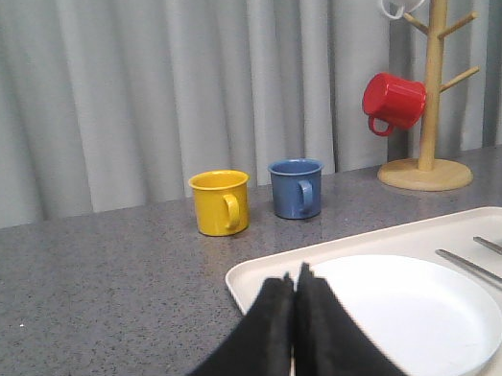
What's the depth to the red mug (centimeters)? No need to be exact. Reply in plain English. In this image, the depth of the red mug is roughly 69 centimetres.
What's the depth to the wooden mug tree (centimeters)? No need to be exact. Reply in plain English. In this image, the depth of the wooden mug tree is roughly 73 centimetres.
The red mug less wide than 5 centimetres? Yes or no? no
